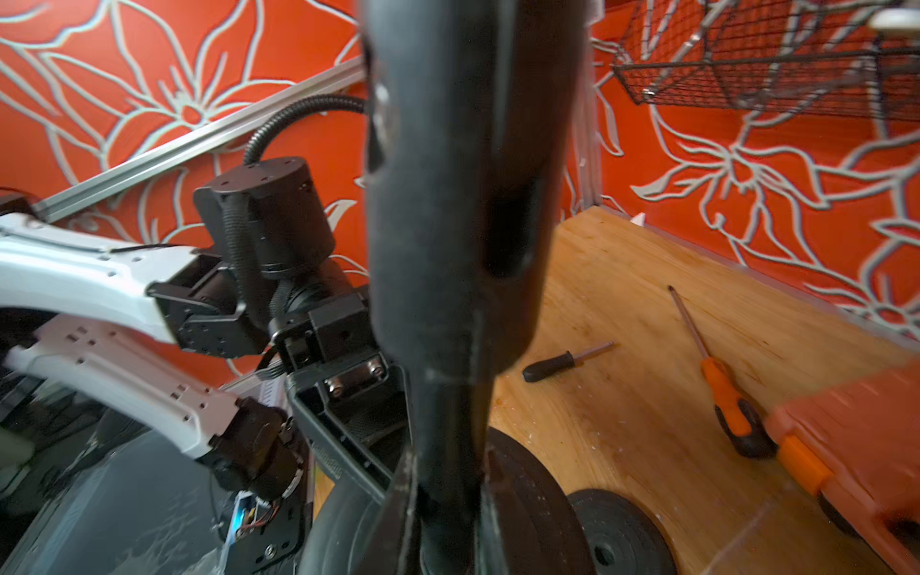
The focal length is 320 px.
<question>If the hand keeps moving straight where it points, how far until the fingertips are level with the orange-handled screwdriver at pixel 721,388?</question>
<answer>21.4 cm</answer>
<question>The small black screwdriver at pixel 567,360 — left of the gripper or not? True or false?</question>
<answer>false</answer>
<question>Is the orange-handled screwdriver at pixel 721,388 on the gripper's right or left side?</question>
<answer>right</answer>
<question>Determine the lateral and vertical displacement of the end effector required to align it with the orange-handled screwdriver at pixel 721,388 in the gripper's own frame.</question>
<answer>30.3 cm right, 17.5 cm down</answer>
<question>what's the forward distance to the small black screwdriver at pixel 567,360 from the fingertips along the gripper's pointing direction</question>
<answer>31.1 cm</answer>
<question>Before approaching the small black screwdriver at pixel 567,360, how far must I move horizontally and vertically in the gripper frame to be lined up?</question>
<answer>16.9 cm right, 22.0 cm down</answer>
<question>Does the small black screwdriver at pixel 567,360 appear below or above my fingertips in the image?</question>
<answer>above</answer>
